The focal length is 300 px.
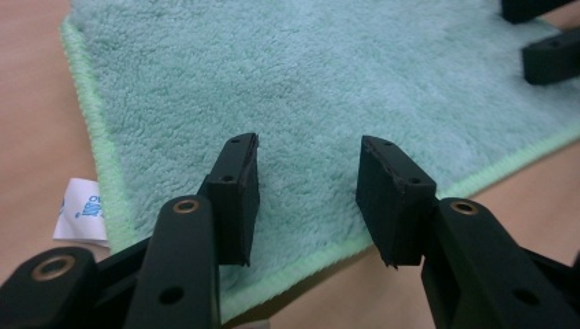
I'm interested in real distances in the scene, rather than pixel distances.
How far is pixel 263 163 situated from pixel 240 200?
3.1 cm

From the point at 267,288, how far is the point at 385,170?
0.046 meters

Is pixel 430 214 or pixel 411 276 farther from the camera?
pixel 411 276

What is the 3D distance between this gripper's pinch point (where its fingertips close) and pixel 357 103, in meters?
0.037

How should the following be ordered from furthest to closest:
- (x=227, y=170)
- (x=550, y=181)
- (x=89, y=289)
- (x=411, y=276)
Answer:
(x=550, y=181), (x=411, y=276), (x=227, y=170), (x=89, y=289)

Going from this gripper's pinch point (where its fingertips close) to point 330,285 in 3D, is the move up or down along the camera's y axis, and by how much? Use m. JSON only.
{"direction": "down", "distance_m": 0.033}

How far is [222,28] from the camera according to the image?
13.4 centimetres

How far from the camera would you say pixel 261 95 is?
11.7 cm

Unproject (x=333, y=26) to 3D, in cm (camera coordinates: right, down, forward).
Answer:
(2.3, -6.9, 14.9)

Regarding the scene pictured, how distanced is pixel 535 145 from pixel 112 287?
15.6 cm

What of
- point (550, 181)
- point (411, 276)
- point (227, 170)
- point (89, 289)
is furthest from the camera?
point (550, 181)

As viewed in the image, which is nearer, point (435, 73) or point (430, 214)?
point (430, 214)

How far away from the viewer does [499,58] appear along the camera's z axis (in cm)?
15.3

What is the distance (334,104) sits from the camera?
119 mm

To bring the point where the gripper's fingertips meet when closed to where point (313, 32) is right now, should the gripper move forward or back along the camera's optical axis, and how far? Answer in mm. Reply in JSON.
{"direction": "forward", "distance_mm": 32}

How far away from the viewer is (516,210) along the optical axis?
11.6cm

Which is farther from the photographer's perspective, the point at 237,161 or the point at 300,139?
the point at 300,139

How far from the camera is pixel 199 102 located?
0.110 meters

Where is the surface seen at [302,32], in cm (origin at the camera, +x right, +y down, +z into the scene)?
(0.7, -6.3, 14.2)

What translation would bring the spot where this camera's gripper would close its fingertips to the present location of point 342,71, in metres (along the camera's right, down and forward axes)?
(0.013, -0.047, 0.019)

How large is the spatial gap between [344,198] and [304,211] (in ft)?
0.047

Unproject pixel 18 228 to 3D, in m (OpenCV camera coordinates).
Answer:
(-0.087, 0.021, 0.095)

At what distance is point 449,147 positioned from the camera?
115 mm

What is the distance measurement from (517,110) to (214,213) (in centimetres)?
13.9

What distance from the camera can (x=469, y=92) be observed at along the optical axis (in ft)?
0.444

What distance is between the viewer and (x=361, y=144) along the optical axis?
93mm
